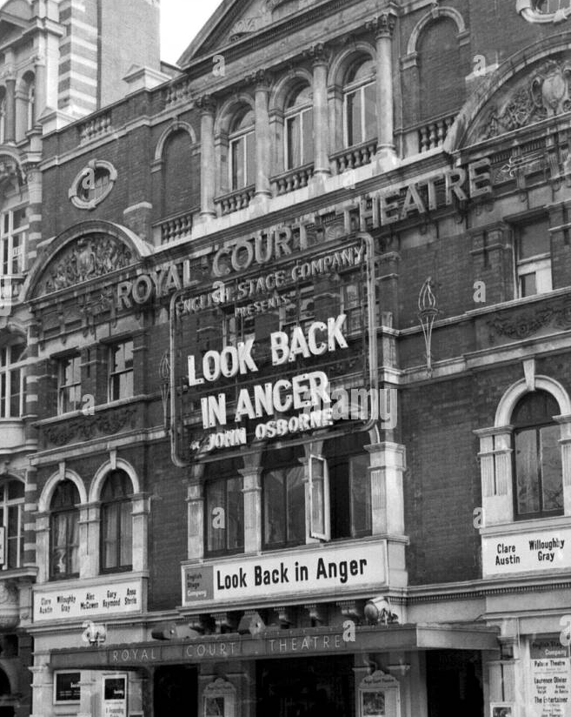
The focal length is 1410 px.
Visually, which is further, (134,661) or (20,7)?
(20,7)

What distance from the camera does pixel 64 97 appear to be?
37481mm

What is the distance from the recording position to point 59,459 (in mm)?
33005

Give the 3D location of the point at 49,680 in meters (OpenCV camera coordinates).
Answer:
(-5.41, 7.34, 32.17)

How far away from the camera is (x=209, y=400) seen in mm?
28948

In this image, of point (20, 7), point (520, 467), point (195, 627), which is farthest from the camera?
point (20, 7)

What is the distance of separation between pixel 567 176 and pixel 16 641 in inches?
708

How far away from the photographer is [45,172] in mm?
35949

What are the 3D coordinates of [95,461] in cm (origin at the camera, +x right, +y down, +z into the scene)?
(-433, 235, 3227)

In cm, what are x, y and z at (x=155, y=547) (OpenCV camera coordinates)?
(-282, 408, 3048)

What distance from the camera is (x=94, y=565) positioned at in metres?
31.7

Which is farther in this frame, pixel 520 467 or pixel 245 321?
pixel 245 321

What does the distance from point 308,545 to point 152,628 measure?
509 centimetres

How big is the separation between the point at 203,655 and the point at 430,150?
10.2m

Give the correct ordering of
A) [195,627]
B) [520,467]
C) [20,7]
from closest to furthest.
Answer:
[520,467], [195,627], [20,7]

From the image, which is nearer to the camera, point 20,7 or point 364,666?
point 364,666

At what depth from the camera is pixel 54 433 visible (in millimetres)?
33520

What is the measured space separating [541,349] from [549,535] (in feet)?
10.5

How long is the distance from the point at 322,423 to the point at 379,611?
3844 millimetres

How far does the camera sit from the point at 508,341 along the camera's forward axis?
24601 mm

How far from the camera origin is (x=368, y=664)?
25597 mm

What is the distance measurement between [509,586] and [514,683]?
1628mm

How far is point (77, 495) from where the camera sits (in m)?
32.8
